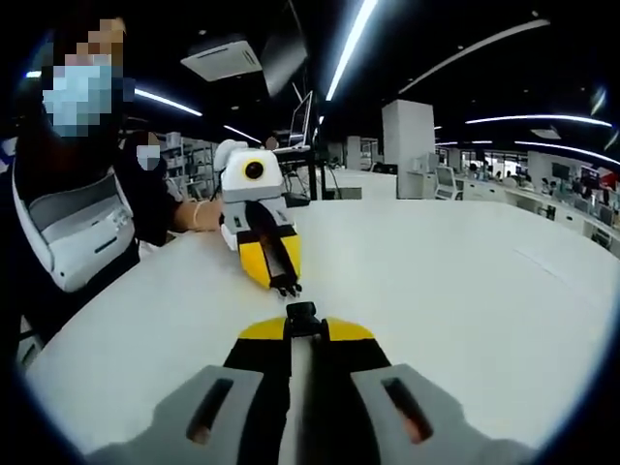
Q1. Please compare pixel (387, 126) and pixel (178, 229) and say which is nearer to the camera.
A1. Pixel (178, 229)

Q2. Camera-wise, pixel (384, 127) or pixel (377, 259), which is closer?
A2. Pixel (377, 259)

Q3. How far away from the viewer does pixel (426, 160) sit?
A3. 357 cm

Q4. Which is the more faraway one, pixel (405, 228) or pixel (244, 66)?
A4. Pixel (244, 66)

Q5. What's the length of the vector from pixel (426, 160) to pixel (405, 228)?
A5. 421 cm

